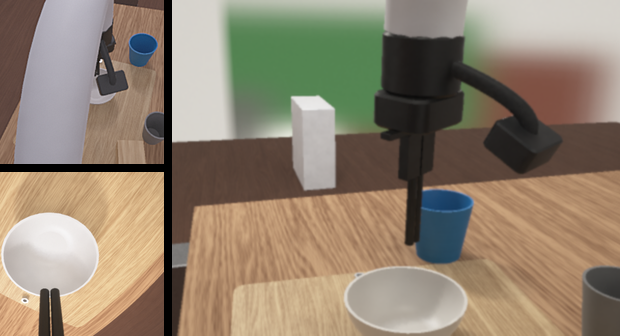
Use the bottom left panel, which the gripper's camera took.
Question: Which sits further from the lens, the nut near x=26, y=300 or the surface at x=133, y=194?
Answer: the nut near x=26, y=300

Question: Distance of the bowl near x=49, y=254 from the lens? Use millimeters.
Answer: ~241 mm

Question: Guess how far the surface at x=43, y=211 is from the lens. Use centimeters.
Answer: ~21.1 cm

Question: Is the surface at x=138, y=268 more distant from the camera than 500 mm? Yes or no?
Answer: no

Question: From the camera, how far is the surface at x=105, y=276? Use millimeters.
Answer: ~283 mm

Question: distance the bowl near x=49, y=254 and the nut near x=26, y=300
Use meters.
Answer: ~0.115 m

